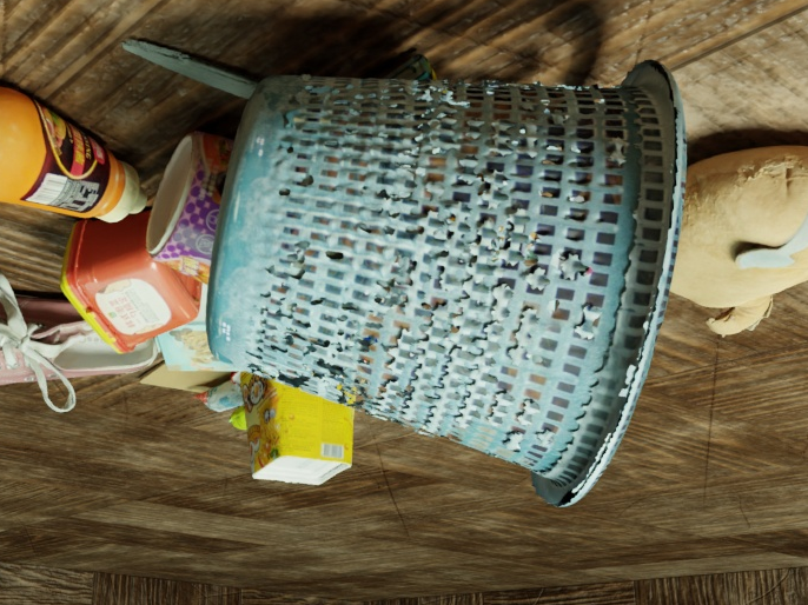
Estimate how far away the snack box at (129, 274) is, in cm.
79.4
